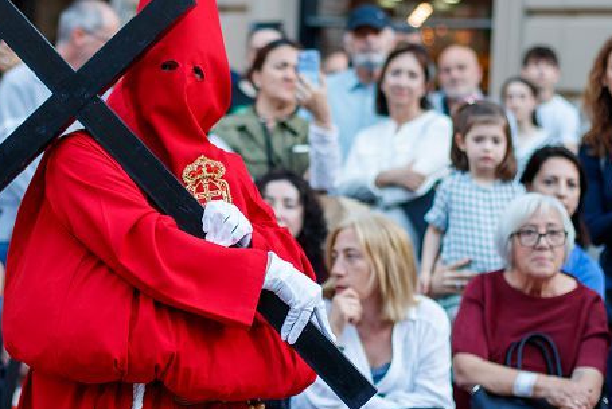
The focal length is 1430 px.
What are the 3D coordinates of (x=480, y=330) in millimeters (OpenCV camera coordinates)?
(701, 503, 5852)

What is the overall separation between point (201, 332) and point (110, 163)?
0.48 metres

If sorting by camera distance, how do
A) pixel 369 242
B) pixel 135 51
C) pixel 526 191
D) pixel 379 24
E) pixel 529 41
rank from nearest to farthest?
pixel 135 51 → pixel 369 242 → pixel 526 191 → pixel 379 24 → pixel 529 41

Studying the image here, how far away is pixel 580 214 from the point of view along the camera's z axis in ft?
23.2

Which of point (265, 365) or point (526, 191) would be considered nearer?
point (265, 365)

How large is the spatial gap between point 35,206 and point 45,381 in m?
0.47

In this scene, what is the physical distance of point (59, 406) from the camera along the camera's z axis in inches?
147

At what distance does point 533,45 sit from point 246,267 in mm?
7762

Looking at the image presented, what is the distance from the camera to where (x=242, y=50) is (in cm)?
1258

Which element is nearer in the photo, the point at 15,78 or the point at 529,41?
the point at 15,78

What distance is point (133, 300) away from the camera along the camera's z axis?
140 inches

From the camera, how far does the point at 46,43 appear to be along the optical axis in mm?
3461

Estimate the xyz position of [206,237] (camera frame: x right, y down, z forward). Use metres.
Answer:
(-0.25, 0.08, 3.57)

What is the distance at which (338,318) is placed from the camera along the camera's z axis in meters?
5.65

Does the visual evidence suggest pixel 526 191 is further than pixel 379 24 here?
No

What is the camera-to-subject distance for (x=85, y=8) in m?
6.83

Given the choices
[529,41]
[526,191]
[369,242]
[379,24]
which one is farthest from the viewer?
[529,41]

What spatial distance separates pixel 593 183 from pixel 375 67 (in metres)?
1.99

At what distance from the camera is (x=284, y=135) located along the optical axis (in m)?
7.49

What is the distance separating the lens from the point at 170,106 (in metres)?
3.71

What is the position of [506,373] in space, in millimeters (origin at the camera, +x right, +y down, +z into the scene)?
(778, 654, 5681)

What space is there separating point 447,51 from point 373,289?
325 cm

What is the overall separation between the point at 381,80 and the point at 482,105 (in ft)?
3.43
